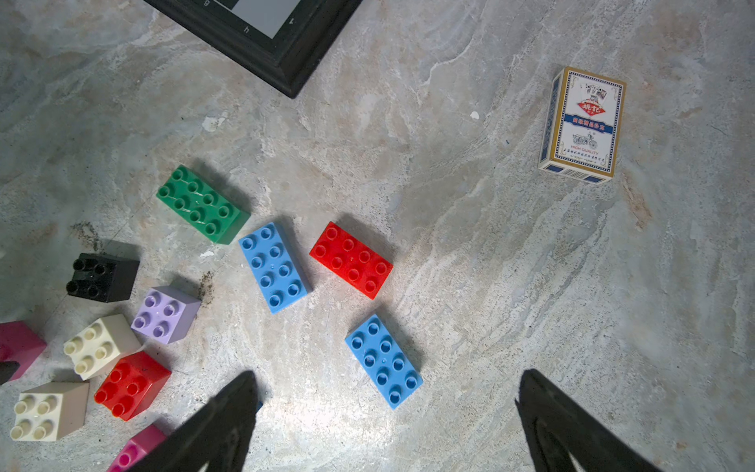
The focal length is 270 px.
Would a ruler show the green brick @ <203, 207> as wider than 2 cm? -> yes
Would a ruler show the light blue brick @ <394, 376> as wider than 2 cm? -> yes
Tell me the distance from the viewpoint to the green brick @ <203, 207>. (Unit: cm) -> roughly 21.6 cm
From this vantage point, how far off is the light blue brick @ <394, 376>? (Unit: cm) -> roughly 20.5 cm
